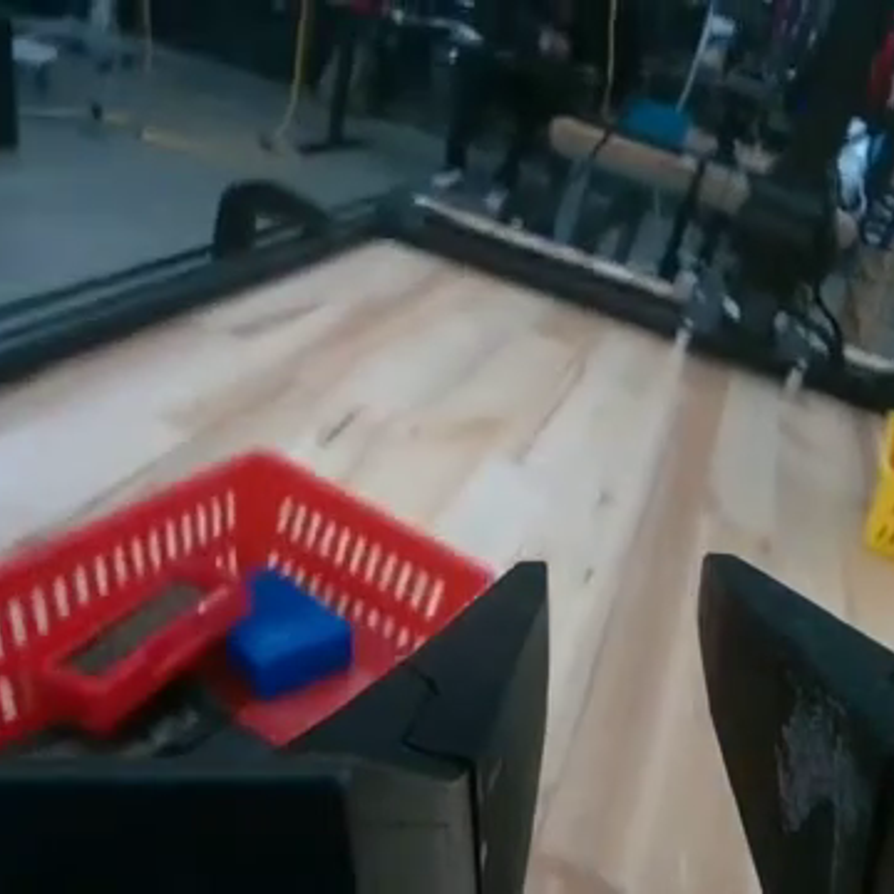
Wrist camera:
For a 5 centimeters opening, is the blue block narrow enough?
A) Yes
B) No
A)
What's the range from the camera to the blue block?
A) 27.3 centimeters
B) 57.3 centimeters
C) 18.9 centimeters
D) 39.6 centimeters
A)
